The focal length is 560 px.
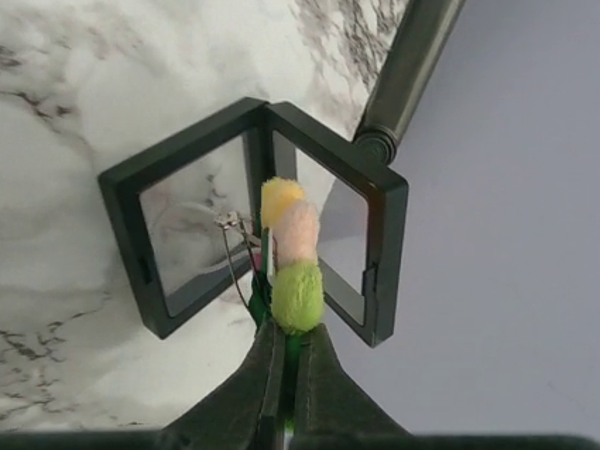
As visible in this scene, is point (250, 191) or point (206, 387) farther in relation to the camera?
point (206, 387)

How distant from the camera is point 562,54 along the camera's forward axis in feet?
0.962

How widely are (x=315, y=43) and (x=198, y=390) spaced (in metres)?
0.163

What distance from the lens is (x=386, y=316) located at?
19.2cm

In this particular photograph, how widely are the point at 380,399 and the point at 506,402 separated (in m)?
0.072

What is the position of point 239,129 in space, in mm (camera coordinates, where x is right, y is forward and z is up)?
(-21, 201, 34)

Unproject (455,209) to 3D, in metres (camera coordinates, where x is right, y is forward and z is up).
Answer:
(0.088, 0.312, 0.009)

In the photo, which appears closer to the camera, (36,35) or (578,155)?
(36,35)

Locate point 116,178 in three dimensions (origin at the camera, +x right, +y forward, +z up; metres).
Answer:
(-0.055, 0.170, 0.014)

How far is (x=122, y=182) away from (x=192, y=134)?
0.032 meters

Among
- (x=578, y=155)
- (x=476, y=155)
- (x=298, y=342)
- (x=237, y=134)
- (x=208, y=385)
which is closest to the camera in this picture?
(x=298, y=342)

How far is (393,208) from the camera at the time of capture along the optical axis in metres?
0.162

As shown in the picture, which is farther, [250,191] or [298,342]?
[250,191]

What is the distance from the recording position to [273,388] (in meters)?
0.093

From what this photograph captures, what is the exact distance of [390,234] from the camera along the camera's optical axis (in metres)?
0.168

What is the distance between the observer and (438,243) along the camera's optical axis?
314 millimetres

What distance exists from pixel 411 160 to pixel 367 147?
0.116 feet

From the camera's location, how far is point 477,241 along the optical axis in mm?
303

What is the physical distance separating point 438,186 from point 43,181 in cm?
22.1

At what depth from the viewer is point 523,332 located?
0.939ft

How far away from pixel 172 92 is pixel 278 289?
0.085m

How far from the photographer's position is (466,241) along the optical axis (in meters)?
0.306

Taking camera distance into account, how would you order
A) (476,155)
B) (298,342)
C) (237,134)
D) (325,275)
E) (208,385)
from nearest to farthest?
(298,342), (237,134), (325,275), (208,385), (476,155)
